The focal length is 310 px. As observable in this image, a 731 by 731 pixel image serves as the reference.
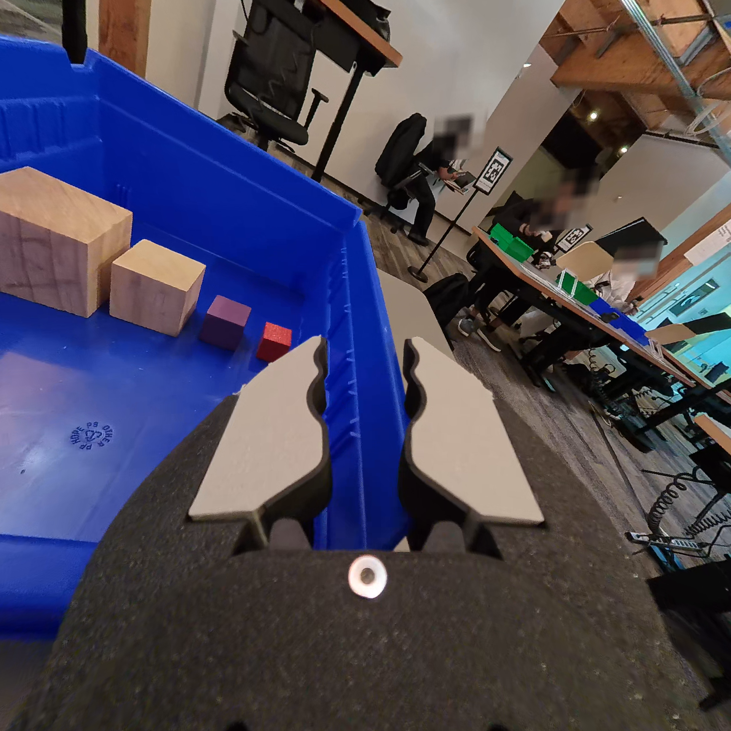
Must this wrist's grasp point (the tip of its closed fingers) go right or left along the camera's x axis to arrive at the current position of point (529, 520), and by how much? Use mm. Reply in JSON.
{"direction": "right", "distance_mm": 32}

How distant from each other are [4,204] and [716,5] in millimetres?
4240

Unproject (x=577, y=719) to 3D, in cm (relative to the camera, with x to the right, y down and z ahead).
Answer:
(2.6, 4.3, 3.7)

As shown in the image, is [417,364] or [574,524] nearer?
[574,524]

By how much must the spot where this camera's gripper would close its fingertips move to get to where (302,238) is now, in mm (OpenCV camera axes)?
(-61, -112, 151)

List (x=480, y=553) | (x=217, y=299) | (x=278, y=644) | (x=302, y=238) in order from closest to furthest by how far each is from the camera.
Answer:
(x=278, y=644), (x=480, y=553), (x=217, y=299), (x=302, y=238)

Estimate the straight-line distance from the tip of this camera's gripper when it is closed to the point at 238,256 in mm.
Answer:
223

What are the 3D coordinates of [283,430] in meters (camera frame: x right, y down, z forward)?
(-0.022, 0.017, 0.080)

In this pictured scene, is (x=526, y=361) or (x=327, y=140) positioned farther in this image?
(x=526, y=361)

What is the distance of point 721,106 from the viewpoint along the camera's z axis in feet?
11.61

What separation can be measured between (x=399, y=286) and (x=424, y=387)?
1.426ft

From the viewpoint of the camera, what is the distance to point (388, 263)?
295.2 centimetres

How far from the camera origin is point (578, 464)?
2.06 meters

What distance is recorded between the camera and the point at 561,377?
325.1 centimetres

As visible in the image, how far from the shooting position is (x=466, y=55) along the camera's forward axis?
10.870 feet

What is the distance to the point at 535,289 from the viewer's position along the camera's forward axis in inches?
77.11

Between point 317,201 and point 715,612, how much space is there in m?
2.53

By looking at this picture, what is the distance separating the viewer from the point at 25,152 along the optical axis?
178mm

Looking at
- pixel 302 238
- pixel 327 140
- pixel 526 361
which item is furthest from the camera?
pixel 526 361

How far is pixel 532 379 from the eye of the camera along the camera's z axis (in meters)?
2.70

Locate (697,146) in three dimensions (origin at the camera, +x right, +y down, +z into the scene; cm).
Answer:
(509.0, -336.1, 470.5)

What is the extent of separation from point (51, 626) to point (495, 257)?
235.6cm

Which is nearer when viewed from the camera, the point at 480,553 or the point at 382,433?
the point at 480,553

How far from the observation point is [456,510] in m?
0.06

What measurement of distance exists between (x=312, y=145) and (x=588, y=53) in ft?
16.20

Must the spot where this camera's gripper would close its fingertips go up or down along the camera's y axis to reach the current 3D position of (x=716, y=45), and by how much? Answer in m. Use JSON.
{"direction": "up", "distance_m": 3.529}

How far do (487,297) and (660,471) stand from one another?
7.563 feet
